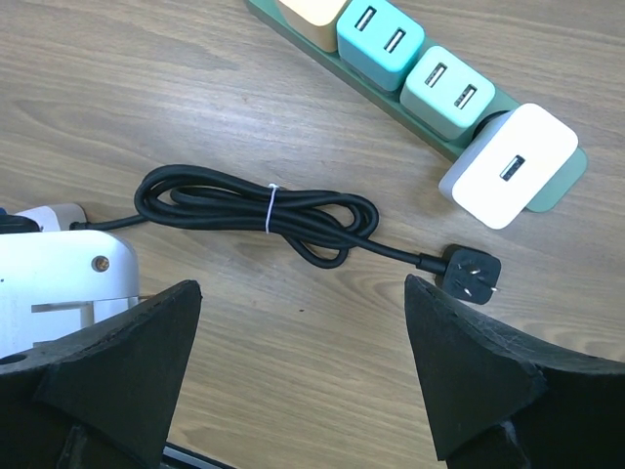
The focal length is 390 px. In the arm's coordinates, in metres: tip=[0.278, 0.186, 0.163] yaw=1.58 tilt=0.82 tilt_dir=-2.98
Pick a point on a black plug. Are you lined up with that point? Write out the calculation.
Black plug: at (470, 278)
Where the gripper would land, going straight down: (337, 253)
Offset right in the image ≈ 0.089 m
Offset up in the image ≈ -0.015 m
Image right, in the arm's axes = (cos(yaw), sin(yaw)) = (cos(1.58), sin(1.58)) = (-0.009, 1.000)
Image up, in the arm's axes = (-sin(yaw), cos(yaw)) = (-1.000, -0.009)
Move = offset right × image right + offset up × image up = 0.089 × (-0.009, 1.000) + (-0.015) × (-1.000, -0.009) = (0.014, 0.089) m
New position = tip + move = (0.278, 0.186) + (0.014, 0.089) = (0.292, 0.275) m
Length of the move = √(0.014² + 0.089²) = 0.090 m
Lined up (within 0.02 m)? 0.090 ≥ 0.02, so no
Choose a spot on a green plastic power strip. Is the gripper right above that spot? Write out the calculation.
Green plastic power strip: at (276, 21)
Where the gripper would land, going straight down: (337, 253)
Offset right in the image ≈ -0.036 m
Offset up in the image ≈ 0.152 m
Image right, in the arm's axes = (cos(yaw), sin(yaw)) = (cos(1.58), sin(1.58)) = (-0.009, 1.000)
Image up, in the arm's axes = (-sin(yaw), cos(yaw)) = (-1.000, -0.009)
Move = offset right × image right + offset up × image up = -0.036 × (-0.009, 1.000) + 0.152 × (-1.000, -0.009) = (-0.152, -0.037) m
New position = tip + move = (0.278, 0.186) + (-0.152, -0.037) = (0.126, 0.149) m
Length of the move = √((-0.152)² + (-0.037)²) = 0.156 m
Lined up (within 0.02 m)? 0.156 ≥ 0.02, so no
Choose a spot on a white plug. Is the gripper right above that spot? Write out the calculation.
White plug: at (521, 149)
Where the gripper would land, going straight down: (337, 253)
Offset right in the image ≈ 0.095 m
Offset up in the image ≈ 0.057 m
Image right, in the arm's axes = (cos(yaw), sin(yaw)) = (cos(1.58), sin(1.58)) = (-0.009, 1.000)
Image up, in the arm's axes = (-sin(yaw), cos(yaw)) = (-1.000, -0.009)
Move = offset right × image right + offset up × image up = 0.095 × (-0.009, 1.000) + 0.057 × (-1.000, -0.009) = (-0.058, 0.094) m
New position = tip + move = (0.278, 0.186) + (-0.058, 0.094) = (0.220, 0.280) m
Length of the move = √((-0.058)² + 0.094²) = 0.110 m
Lined up (within 0.02 m)? 0.110 ≥ 0.02, so no
